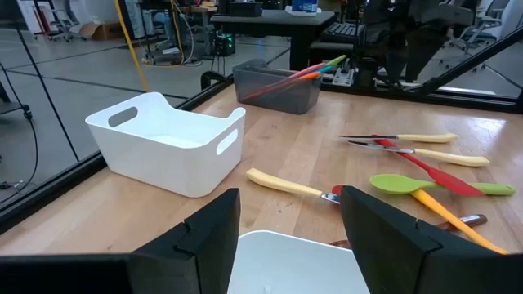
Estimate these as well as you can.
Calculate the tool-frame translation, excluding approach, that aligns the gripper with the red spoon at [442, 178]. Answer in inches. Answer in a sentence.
To center the red spoon at [442, 178] on the tool axis, the gripper moves 9 in to the right and 4 in down.
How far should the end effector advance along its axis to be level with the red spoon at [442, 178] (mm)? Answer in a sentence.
The red spoon at [442, 178] lies ahead of the gripper tips, along the gripper axis, by 214 mm.
